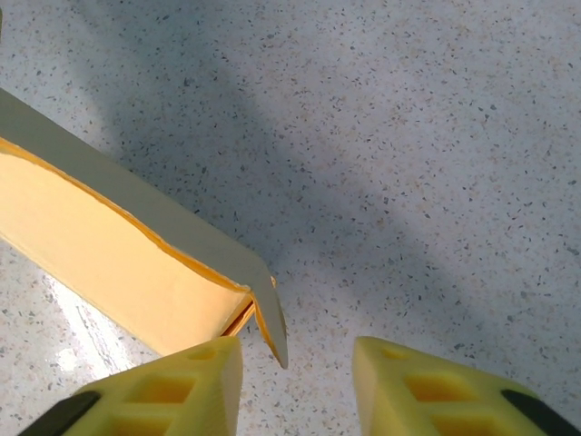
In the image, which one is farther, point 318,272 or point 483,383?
point 318,272

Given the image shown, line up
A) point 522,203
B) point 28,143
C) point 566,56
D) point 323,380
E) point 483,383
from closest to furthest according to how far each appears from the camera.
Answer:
1. point 483,383
2. point 28,143
3. point 323,380
4. point 522,203
5. point 566,56

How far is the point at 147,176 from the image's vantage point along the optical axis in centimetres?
24.3

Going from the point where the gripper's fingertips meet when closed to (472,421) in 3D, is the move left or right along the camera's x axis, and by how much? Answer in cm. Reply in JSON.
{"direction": "right", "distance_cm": 2.9}

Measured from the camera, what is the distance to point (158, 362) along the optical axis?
3.01 inches

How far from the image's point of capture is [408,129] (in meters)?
0.25

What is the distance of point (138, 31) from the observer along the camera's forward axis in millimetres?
276

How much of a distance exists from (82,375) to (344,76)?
0.26 meters

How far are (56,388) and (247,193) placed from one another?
0.538ft

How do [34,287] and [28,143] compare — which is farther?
[34,287]

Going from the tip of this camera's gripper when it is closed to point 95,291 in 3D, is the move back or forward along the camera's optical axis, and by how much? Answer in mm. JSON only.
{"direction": "forward", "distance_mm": 20}

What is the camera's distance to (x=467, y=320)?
213 mm

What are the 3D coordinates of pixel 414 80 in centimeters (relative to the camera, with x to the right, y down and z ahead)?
(8.9, -10.3, 25.7)

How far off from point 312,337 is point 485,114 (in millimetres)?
194

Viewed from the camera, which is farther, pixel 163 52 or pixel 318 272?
pixel 163 52

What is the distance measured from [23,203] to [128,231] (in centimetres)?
3.4

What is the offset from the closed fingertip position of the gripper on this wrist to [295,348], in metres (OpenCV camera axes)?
(0.001, 0.041, 0.118)

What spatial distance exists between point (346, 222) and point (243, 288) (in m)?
0.15

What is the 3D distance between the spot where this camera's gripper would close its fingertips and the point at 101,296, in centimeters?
6.6

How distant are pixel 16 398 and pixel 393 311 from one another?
0.754 ft

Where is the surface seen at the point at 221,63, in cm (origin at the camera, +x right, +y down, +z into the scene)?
(-5.3, -11.9, 26.6)

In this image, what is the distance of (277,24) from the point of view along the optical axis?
0.27m

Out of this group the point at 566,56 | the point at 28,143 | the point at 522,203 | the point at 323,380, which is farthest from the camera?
the point at 566,56

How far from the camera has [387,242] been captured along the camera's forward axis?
0.23m

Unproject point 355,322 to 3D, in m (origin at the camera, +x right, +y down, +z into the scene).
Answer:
(0.038, 0.061, 0.214)

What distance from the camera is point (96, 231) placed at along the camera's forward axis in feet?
0.36

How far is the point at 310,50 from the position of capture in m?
0.27
